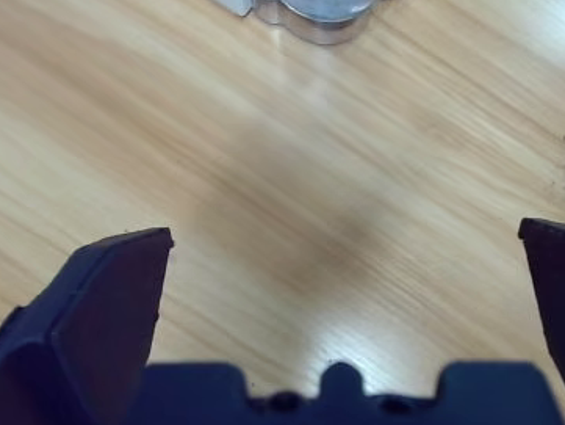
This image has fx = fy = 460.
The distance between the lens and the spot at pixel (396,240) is 11in.
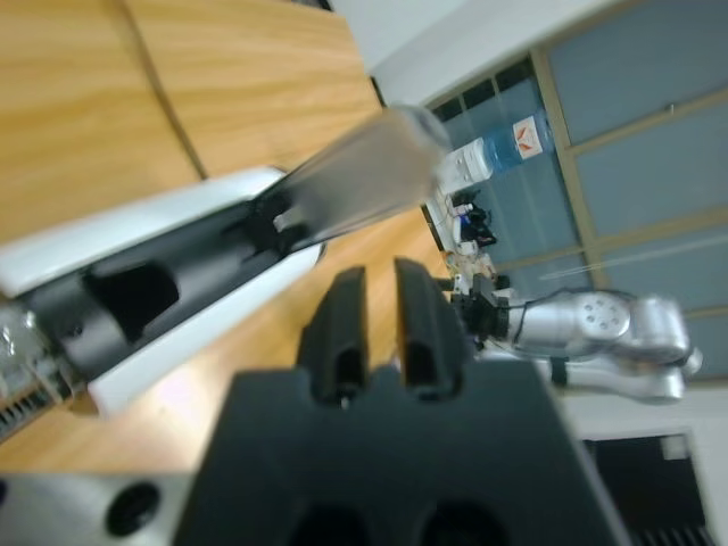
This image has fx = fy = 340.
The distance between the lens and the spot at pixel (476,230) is 83in.
